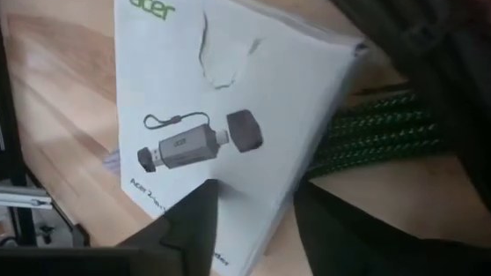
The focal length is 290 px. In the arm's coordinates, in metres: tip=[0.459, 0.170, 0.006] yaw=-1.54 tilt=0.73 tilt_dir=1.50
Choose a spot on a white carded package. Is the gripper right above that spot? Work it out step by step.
White carded package: pixel (235, 75)
Where the gripper would land: (257, 189)
Gap right in the picture ≈ -0.002 m
Gap up in the picture ≈ 0.043 m
Picture right, in the arm's axes = (cos(yaw), sin(yaw)) = (cos(-1.54), sin(-1.54)) = (0.031, -1.000)
Picture up, in the arm's axes = (-sin(yaw), cos(yaw)) = (1.000, 0.031)
Move = gap right * picture right + gap up * picture up = -0.002 * (0.031, -1.000) + 0.043 * (1.000, 0.031) = (0.043, 0.003) m
Goal = tip + move = (0.459, 0.170) + (0.043, 0.003) = (0.502, 0.173) m
Length of the move = sqrt(0.043^2 + 0.003^2) = 0.043 m
Lined up (within 0.02 m)? 0.043 >= 0.02, so no
